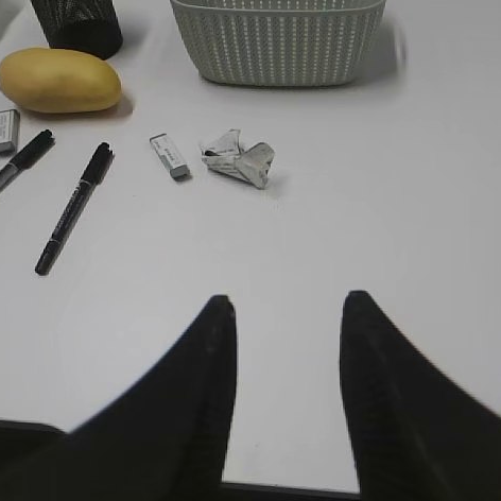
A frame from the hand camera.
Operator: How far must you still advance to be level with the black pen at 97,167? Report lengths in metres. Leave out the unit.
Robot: 0.342
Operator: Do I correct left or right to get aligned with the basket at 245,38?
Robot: left
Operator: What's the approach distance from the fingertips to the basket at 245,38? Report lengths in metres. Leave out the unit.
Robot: 0.413
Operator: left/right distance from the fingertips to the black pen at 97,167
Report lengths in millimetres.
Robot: 163 to the left
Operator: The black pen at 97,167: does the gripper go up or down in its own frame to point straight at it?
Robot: down
